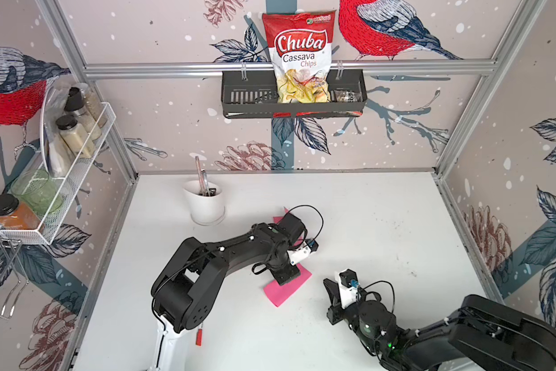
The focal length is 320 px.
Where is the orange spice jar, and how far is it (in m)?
(10, 213), 0.604 m
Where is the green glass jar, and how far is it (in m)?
(35, 187), 0.721 m
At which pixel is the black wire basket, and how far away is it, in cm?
(243, 91), 96.4 cm
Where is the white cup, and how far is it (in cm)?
(205, 209), 101.5 cm
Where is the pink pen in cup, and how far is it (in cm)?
(202, 178), 105.8 cm
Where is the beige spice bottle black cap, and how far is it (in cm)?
(68, 126), 76.1 cm
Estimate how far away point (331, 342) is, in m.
0.84
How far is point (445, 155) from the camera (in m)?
1.22
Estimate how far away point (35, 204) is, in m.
0.67
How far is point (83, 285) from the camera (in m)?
0.97
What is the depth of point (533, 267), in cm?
85.6
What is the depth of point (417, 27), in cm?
90.0
